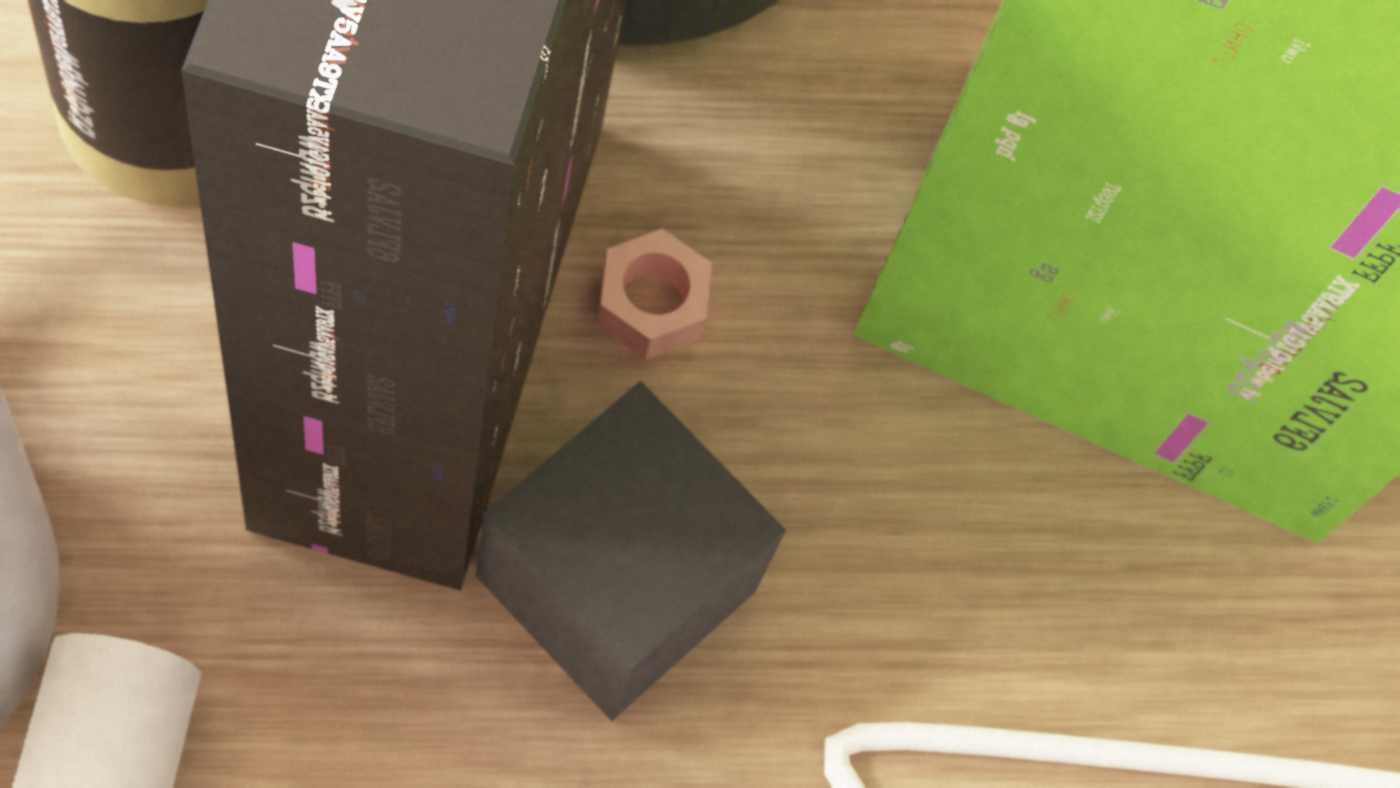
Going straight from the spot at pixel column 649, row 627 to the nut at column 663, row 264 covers 3.3 inches.
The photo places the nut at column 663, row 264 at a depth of 18.3 inches.
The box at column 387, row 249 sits 12.5 inches from the camera.
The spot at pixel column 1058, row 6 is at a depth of 13.8 inches.
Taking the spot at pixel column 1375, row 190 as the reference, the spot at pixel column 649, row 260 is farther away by 4.1 inches.
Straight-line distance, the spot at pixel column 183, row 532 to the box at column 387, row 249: 5.5 inches.
